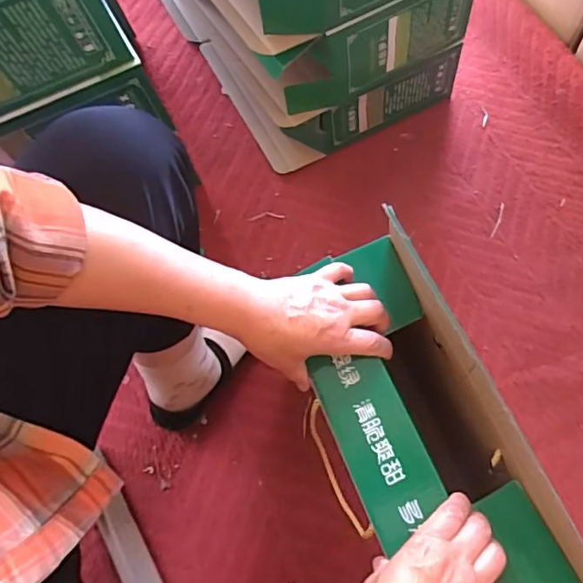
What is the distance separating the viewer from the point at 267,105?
0.755 meters

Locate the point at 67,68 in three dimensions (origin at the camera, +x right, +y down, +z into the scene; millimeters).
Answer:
(-246, -255, 603)

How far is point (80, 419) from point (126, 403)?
0.735 feet

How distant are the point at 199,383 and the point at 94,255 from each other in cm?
32.9

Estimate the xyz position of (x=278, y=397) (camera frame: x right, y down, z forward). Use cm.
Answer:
(-1.0, 14.5, 76.6)

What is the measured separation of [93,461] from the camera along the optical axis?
0.476 m

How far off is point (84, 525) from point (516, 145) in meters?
0.819

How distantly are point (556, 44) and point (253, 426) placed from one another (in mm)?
814

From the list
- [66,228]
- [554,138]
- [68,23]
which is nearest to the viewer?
[66,228]

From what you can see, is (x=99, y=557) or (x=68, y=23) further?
(x=99, y=557)

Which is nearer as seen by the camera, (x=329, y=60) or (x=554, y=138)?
(x=329, y=60)

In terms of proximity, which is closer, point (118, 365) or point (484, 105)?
point (118, 365)

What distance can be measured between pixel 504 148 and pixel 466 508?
2.196 feet

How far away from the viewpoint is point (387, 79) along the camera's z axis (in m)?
0.769

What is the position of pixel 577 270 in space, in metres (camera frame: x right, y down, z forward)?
(0.467, -0.036, 0.766)

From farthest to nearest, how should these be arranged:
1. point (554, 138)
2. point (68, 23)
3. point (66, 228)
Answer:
1. point (554, 138)
2. point (68, 23)
3. point (66, 228)

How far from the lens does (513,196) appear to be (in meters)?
0.823

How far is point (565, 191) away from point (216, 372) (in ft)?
2.082

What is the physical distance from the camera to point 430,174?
0.855m

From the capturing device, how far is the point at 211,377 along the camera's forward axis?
69.1cm

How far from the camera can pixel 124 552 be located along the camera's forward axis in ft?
2.331

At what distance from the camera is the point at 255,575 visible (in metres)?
0.698

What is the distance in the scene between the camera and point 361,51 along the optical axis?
2.228ft
